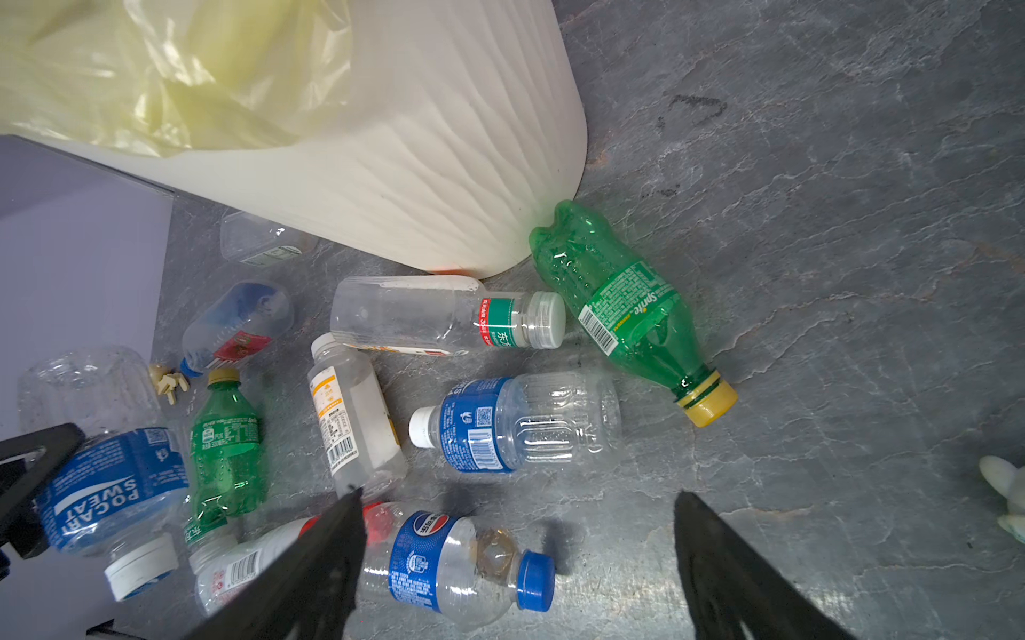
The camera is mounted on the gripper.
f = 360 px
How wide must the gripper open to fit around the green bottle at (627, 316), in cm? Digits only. 5.7
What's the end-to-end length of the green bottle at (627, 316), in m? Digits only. 0.154
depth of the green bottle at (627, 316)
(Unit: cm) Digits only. 21.9
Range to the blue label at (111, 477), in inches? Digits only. 9.3
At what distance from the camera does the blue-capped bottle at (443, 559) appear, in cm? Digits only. 24.9
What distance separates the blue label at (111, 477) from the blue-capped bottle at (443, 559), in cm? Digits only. 22.5
